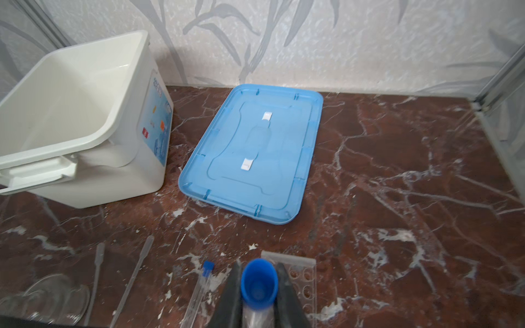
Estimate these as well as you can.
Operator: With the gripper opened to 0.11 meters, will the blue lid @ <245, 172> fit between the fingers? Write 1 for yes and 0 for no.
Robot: 0
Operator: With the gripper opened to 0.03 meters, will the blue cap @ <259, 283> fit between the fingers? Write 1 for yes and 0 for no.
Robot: 1
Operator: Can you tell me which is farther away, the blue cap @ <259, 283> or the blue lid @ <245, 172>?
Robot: The blue lid.
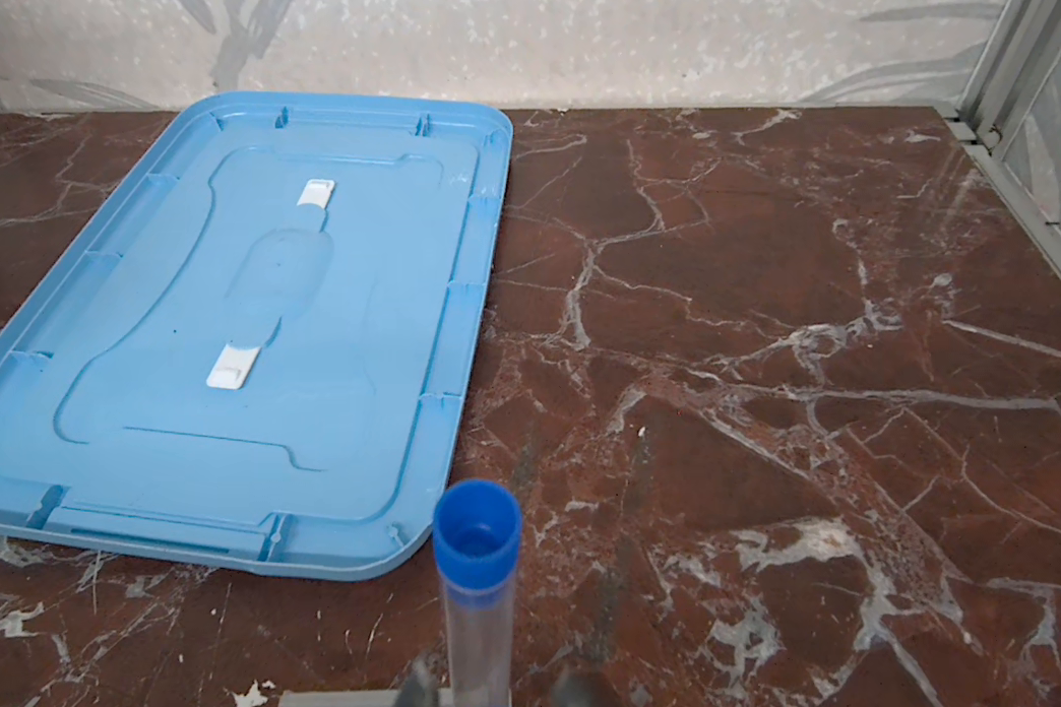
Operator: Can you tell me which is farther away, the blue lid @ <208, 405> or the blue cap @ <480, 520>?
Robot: The blue lid.
